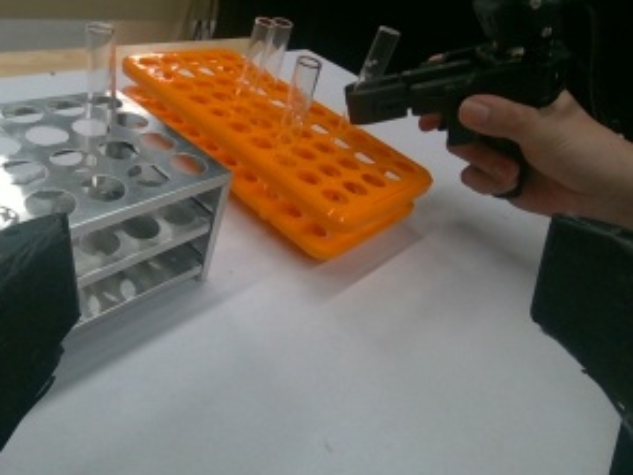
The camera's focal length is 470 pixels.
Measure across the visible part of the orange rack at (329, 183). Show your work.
Actual span ≈ 24.7 cm
Edge pixels: (124, 59), (388, 224)
Span in the image = √((388 - 124)² + (224 - 59)²) = 311 px
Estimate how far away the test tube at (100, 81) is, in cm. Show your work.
Actual span ≈ 5.9 cm
Edge pixels: (100, 22), (100, 134)
Span in the image = 134 - 22 = 112 px
Distance = focal length × actual span / span in the image = 470 × 5.9 / 112 = 24.8 cm
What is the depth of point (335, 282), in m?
0.300
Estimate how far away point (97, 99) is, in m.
0.255
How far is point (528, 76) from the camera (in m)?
0.288
